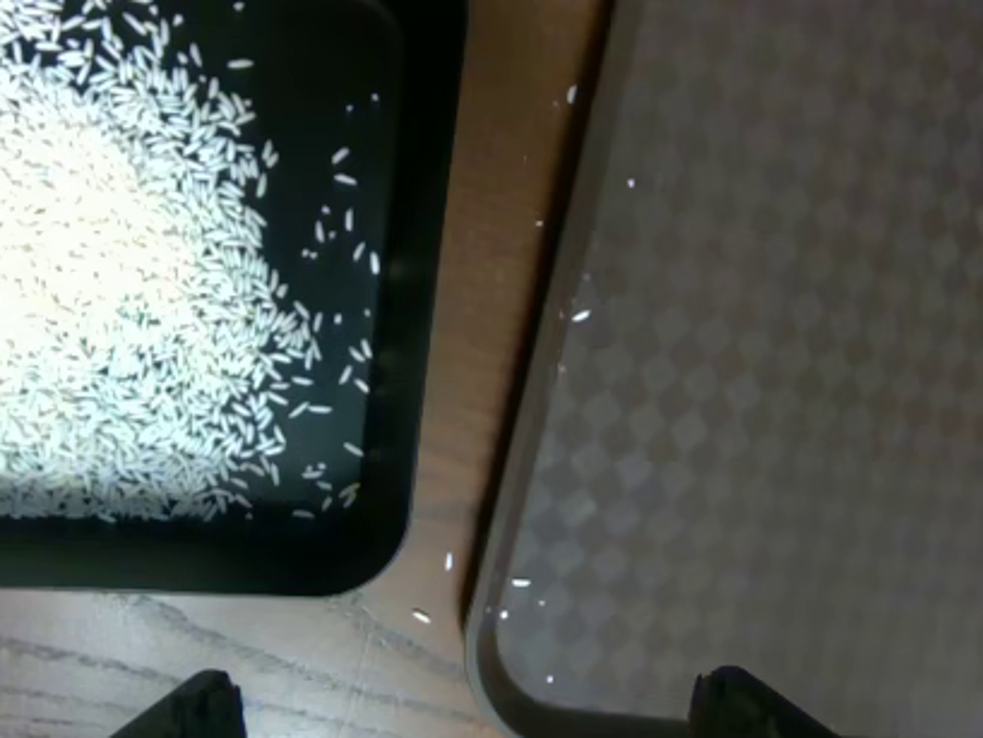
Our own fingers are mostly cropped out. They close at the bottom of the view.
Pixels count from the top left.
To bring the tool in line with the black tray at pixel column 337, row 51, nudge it left.
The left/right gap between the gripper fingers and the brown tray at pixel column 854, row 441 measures six inches to the right.
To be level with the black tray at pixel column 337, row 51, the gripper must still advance eight inches.
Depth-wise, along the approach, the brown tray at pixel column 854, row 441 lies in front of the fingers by eight inches.
